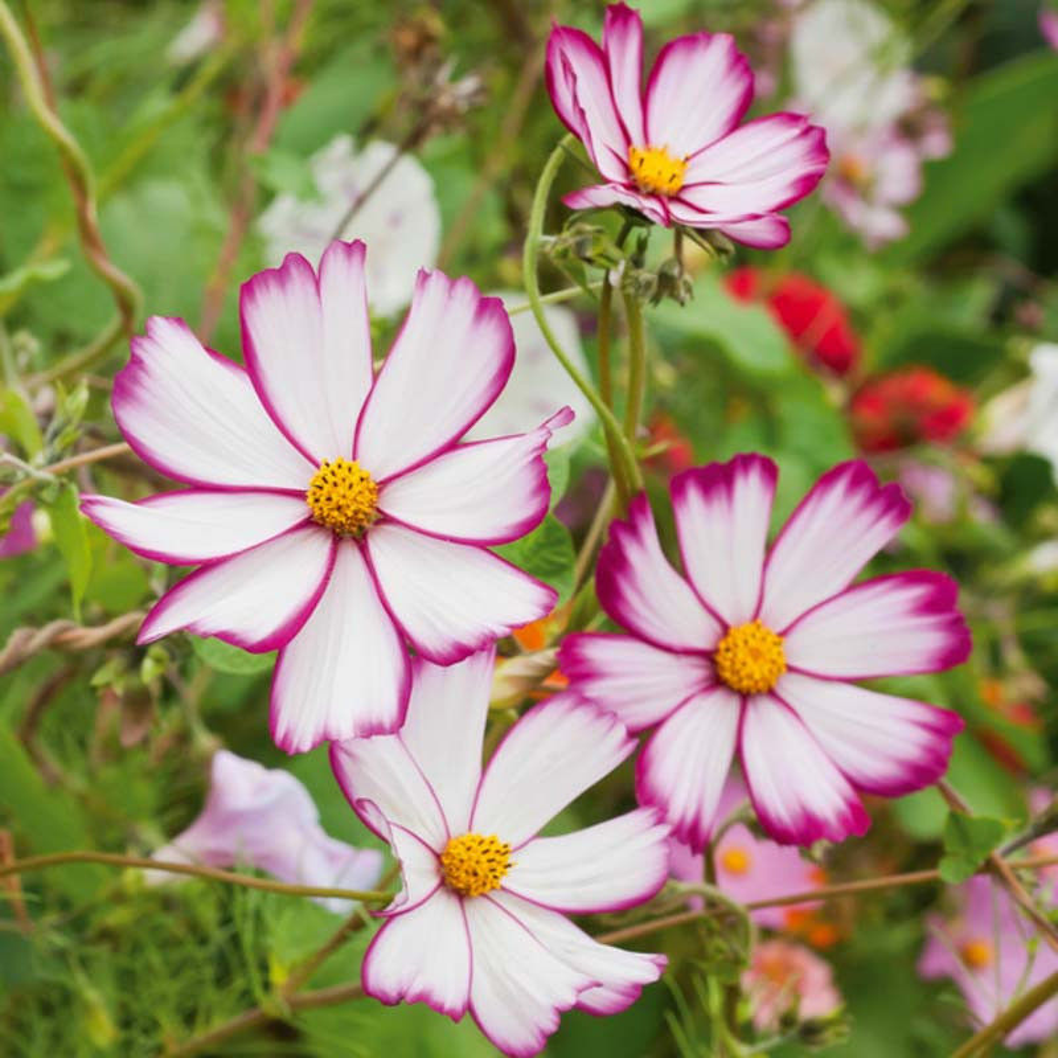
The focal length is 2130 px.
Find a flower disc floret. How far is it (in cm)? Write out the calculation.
Pixel: (343, 496)
Endpoints: (324, 459), (361, 532)
Apparent span = √((361 - 324)² + (532 - 459)²) = 82 px
Physical span ≈ 1.2 cm
Depth = focal length · physical span / apparent span = 2130 · 1.2 / 82 = 31.2 cm
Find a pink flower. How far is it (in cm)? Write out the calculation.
Pixel: (333, 488)
Endpoints: (286, 262), (389, 730)
Apparent span = √((389 - 286)² + (730 - 262)²) = 479 px
Physical span ≈ 6.9 cm
Depth = focal length · physical span / apparent span = 2130 · 6.9 / 479 = 30.7 cm
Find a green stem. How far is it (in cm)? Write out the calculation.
Pixel: (533, 292)
Endpoints: (552, 152), (623, 504)
Apparent span = √((623 - 552)² + (504 - 152)²) = 359 px
Physical span ≈ 5.5 cm
Depth = focal length · physical span / apparent span = 2130 · 5.5 / 359 = 32.6 cm
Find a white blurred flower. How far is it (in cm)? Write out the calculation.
Pixel: (372, 222)
Endpoints: (277, 196), (439, 242)
Apparent span = √((439 - 277)² + (242 - 196)²) = 168 px
Physical span ≈ 4.1 cm
Depth = focal length · physical span / apparent span = 2130 · 4.1 / 168 = 52.0 cm
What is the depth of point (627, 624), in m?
0.334
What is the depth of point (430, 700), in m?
0.317
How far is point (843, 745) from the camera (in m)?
0.338
